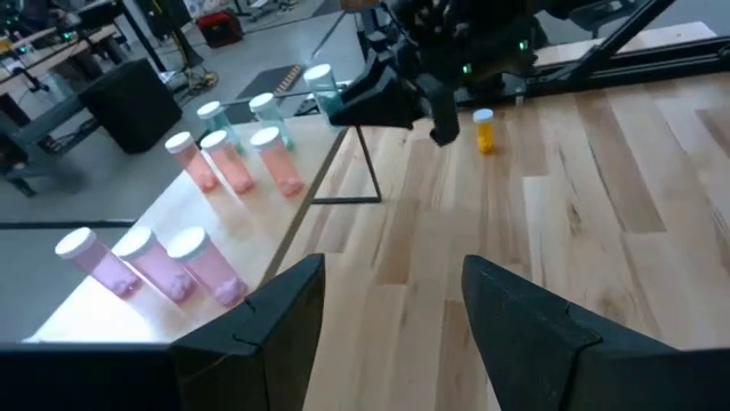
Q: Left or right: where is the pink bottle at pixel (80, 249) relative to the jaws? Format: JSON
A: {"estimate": "left"}
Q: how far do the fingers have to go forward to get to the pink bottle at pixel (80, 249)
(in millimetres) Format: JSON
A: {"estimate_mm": 144}
